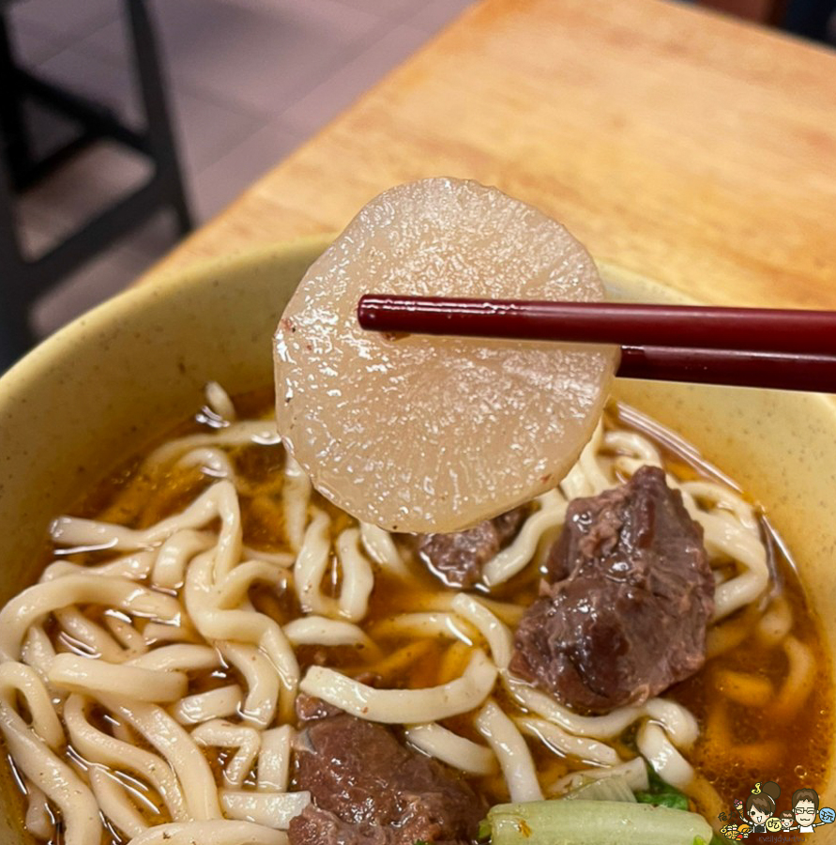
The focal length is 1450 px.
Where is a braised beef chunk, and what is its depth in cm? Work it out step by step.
Location: (619, 600)
Endpoints: (572, 707), (662, 472)
Size in the image = sqrt((662 - 572)^2 + (707 - 472)^2) = 252 px
Real size ≈ 5.1 cm
Distance = focal length * real size / size in the image = 1450 * 5.1 / 252 = 29.3 cm
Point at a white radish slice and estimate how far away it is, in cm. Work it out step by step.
Location: (438, 387)
Endpoints: (385, 528), (494, 190)
Size in the image = sqrt((494 - 385)^2 + (528 - 190)^2) = 355 px
Real size ≈ 6.2 cm
Distance = focal length * real size / size in the image = 1450 * 6.2 / 355 = 25.3 cm
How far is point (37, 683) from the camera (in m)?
0.280
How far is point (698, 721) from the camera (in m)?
0.288
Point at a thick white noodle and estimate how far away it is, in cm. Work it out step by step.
Location: (404, 699)
Endpoints: (303, 691), (489, 693)
Size in the image = sqrt((489 - 303)^2 + (693 - 691)^2) = 186 px
Real size ≈ 3.7 cm
Distance = focal length * real size / size in the image = 1450 * 3.7 / 186 = 28.8 cm
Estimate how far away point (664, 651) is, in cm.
28.8
